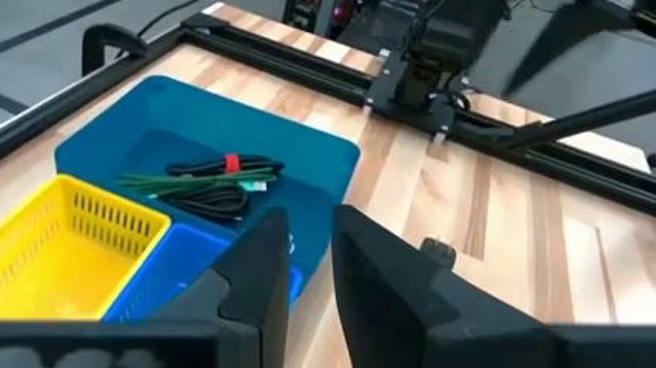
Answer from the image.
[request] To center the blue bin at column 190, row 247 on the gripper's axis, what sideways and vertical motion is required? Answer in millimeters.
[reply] The sideways and vertical offset from the gripper's axis to the blue bin at column 190, row 247 is 77 mm to the left and 165 mm down.
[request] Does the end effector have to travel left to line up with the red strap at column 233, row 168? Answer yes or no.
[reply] Yes
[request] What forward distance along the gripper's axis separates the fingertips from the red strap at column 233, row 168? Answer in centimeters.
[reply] Around 38.8 cm to go.
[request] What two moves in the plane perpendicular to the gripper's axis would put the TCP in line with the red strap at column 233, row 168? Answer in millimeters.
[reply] Shift 50 mm to the left and 149 mm down.
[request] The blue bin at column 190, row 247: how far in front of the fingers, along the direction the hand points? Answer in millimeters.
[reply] About 260 mm along the axis.
